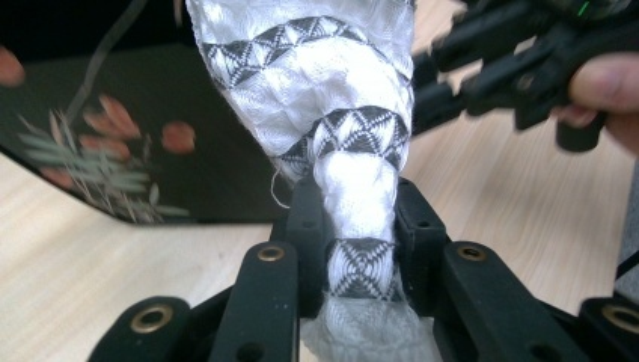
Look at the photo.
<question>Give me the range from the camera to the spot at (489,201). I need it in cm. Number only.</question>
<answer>26.3</answer>
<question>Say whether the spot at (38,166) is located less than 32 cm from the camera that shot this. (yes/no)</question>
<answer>yes</answer>
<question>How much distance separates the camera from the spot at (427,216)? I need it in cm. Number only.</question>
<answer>7.9</answer>
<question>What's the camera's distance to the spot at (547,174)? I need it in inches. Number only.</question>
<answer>11.2</answer>
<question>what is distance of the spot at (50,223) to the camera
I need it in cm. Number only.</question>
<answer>21.3</answer>
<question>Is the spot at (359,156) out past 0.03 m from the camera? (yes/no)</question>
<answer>yes</answer>
